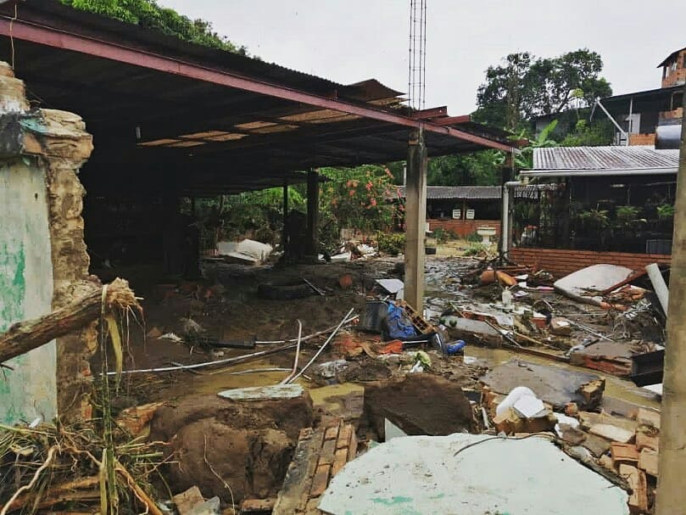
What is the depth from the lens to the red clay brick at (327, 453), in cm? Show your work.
Opposite edges: (329, 440), (325, 464)
Actual span across the line of sight ≈ 17.9 cm
Span in pixels = √((329 - 325)² + (464 - 440)²) = 24 px
Focal length ≈ 510 px
Depth = focal length · actual span / span in pixels = 510 · 17.9 / 24 = 380.4 cm
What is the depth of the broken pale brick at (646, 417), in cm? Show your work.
Opposite edges: (635, 415), (660, 423)
Actual span across the line of sight ≈ 25.2 cm
Span in pixels = √((660 - 635)² + (423 - 415)²) = 26 px
Depth = focal length · actual span / span in pixels = 510 · 25.2 / 26 = 494.3 cm
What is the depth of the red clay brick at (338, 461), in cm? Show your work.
Opposite edges: (340, 449), (334, 475)
Actual span across the line of sight ≈ 19.2 cm
Span in pixels = √((340 - 334)² + (475 - 449)²) = 27 px
Depth = focal length · actual span / span in pixels = 510 · 19.2 / 27 = 362.7 cm
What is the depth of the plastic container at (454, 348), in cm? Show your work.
Opposite edges: (444, 349), (465, 345)
Actual span across the line of sight ≈ 33.4 cm
Span in pixels = √((465 - 444)² + (349 - 345)²) = 21 px
Depth = focal length · actual span / span in pixels = 510 · 33.4 / 21 = 811.1 cm
